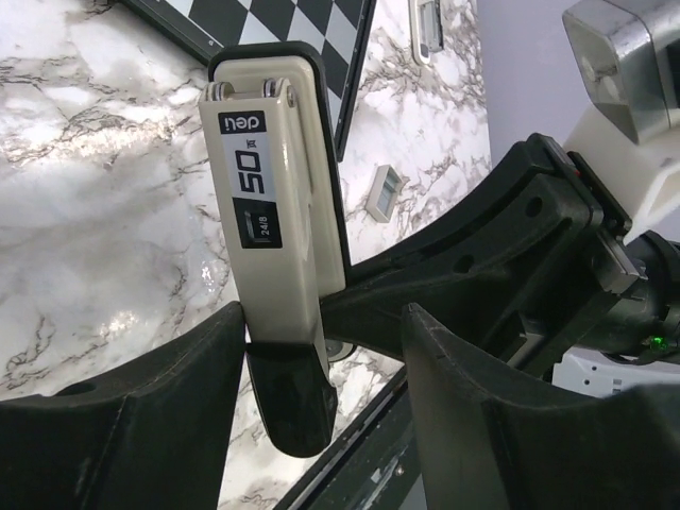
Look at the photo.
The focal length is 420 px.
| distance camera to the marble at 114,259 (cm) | 23.2 |
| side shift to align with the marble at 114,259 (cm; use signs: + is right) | -12.2 |
